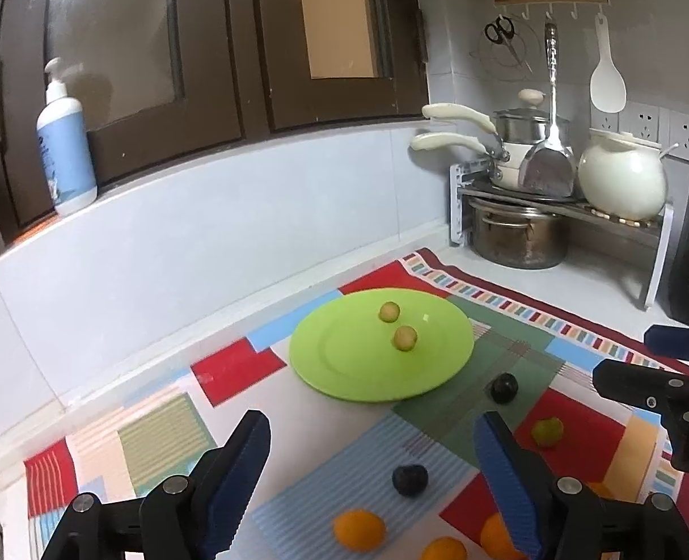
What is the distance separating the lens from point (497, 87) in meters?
0.584

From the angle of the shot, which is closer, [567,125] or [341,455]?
[341,455]

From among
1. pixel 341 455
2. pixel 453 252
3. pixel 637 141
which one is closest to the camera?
pixel 341 455

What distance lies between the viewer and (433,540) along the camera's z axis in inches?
7.59

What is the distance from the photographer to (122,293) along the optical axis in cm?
34.7

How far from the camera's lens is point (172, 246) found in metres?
0.375

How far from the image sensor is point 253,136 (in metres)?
0.462

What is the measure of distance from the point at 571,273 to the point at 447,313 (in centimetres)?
29.0

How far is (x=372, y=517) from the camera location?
0.654 feet

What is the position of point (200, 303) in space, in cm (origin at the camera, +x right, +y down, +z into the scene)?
(-18.3, 2.5, 41.6)

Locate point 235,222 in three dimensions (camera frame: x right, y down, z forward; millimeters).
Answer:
(-137, -74, 418)

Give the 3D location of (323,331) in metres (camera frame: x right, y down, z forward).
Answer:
(-0.027, 0.065, 0.441)

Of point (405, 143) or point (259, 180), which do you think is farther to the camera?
point (405, 143)

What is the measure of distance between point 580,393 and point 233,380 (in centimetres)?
39.3

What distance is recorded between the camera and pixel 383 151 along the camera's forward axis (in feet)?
1.738

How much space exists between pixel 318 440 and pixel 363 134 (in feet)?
1.384

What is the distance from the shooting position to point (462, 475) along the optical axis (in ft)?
0.786

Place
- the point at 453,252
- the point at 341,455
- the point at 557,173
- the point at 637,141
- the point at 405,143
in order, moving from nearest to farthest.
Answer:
the point at 341,455 < the point at 637,141 < the point at 557,173 < the point at 405,143 < the point at 453,252

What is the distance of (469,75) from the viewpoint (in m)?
0.584

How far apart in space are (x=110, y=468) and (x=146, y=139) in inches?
15.45

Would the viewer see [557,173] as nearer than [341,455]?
No

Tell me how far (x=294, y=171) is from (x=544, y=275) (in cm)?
43.3

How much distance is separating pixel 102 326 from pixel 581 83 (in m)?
0.878
